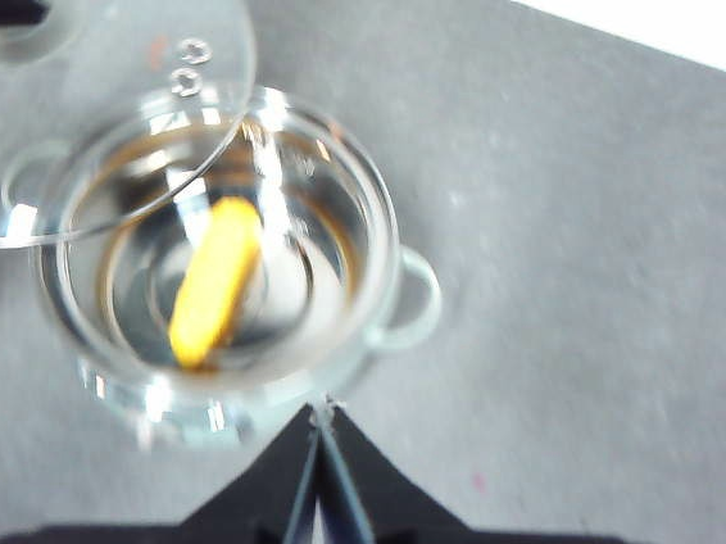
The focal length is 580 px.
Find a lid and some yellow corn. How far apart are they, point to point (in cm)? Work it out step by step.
Lid: at (12, 103), depth ≈ 56.9 cm
Yellow corn: at (222, 263), depth ≈ 41.1 cm
Gap in the image plane ≈ 28.8 cm
Depth gap = 56.9 - 41.1 = 15.8 cm
Total distance = √(gap in the image plane² + depth gap²) = √(28.8² + 15.8²) = 32.8 cm
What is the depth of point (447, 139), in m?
0.587
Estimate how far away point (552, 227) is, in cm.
55.8
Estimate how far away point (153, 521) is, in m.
0.445
